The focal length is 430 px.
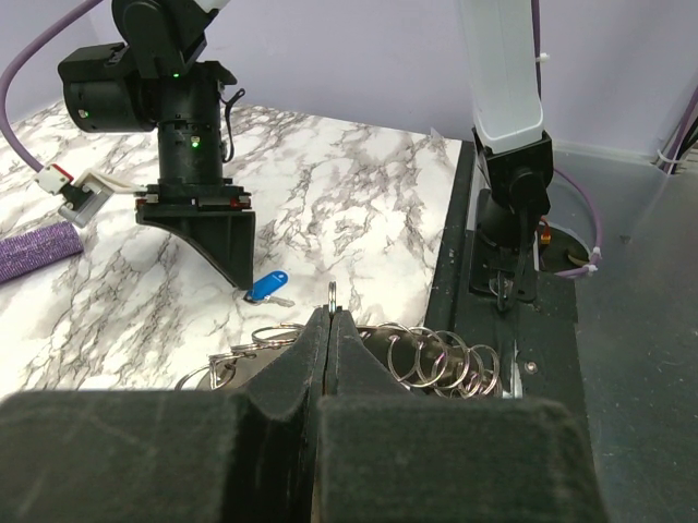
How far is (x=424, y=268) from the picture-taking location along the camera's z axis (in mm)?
489

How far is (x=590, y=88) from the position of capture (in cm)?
64.9

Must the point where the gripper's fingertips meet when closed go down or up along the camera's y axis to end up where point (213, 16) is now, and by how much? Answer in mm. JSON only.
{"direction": "up", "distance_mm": 209}

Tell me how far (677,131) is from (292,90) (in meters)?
0.630

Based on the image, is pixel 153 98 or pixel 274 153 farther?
pixel 274 153

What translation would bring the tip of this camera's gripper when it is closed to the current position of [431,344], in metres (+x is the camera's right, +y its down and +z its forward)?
(0.081, 0.055, 0.254)

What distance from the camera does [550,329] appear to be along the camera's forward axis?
430 mm

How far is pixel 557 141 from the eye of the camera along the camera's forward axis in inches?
27.96

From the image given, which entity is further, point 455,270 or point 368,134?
point 368,134

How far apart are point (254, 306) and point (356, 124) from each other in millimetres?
426

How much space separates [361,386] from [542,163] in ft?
1.283

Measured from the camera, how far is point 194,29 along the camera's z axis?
31.9 cm

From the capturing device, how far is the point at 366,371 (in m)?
0.091

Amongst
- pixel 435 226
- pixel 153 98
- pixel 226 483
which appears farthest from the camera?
pixel 435 226

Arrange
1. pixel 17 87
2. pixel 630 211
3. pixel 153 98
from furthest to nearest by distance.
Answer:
pixel 17 87
pixel 630 211
pixel 153 98

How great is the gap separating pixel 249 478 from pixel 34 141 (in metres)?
0.807

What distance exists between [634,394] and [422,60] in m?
0.564

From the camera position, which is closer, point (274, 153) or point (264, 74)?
point (274, 153)

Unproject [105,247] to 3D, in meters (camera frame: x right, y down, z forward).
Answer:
(-0.285, -0.022, 0.490)

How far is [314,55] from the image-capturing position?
731 millimetres

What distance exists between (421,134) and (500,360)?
17.47 inches

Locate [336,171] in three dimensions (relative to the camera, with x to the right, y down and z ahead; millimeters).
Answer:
(-23, -139, 624)

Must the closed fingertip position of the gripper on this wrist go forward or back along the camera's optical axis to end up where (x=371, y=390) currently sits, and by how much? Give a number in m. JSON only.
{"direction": "back", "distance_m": 0.068}

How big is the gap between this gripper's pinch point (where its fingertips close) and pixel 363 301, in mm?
302

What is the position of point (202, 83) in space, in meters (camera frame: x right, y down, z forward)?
(-0.127, -0.155, 0.359)

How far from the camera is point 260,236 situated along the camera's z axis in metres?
0.515

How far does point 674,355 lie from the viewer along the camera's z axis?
41.3 centimetres
